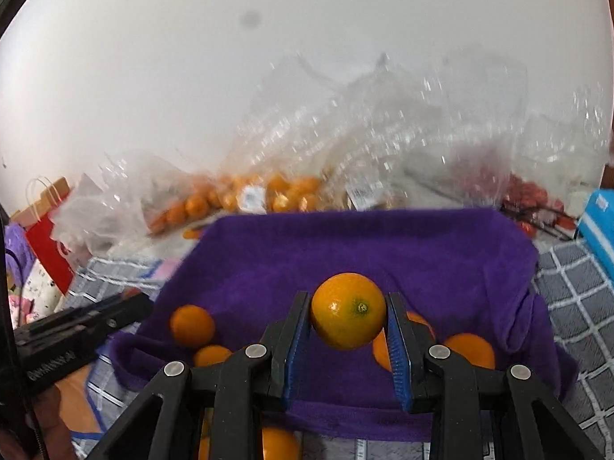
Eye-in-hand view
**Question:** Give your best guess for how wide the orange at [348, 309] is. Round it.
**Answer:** 0.03 meters.

